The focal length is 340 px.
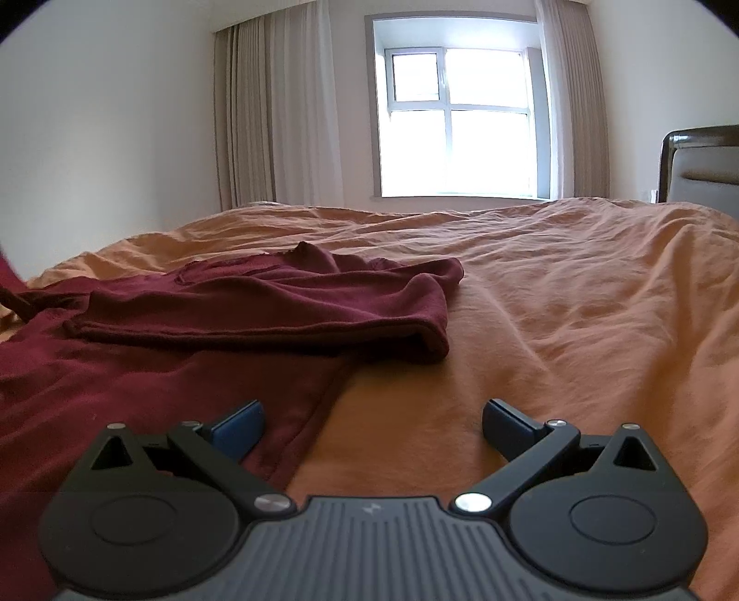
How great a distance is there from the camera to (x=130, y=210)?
1.779m

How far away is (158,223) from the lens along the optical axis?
6.791 feet

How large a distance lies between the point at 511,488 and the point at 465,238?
47.6 centimetres

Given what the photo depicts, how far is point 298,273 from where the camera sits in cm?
31.8

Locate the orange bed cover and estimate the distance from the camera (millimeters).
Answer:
(554,323), 217 millimeters

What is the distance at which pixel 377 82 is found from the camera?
7.569 ft

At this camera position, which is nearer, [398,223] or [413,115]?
[398,223]

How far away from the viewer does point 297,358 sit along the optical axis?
17.9 centimetres

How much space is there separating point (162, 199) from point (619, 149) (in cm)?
337.6

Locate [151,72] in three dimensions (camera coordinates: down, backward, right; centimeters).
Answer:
(-178.8, -161.5, -162.6)

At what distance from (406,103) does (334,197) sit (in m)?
1.311

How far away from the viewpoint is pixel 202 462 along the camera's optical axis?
2.65 inches

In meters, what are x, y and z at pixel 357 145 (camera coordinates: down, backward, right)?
(-1.389, -2.536, -0.134)

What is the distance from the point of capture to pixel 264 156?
2.603 m

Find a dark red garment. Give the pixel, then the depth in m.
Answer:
(194,323), 0.226 m

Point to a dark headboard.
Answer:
(697,162)

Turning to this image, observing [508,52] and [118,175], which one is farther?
[508,52]

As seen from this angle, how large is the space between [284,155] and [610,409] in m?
2.950

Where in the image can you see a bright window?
(457, 120)

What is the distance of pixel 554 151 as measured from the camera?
2158 millimetres

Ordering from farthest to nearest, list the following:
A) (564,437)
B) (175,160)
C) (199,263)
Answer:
(175,160)
(199,263)
(564,437)
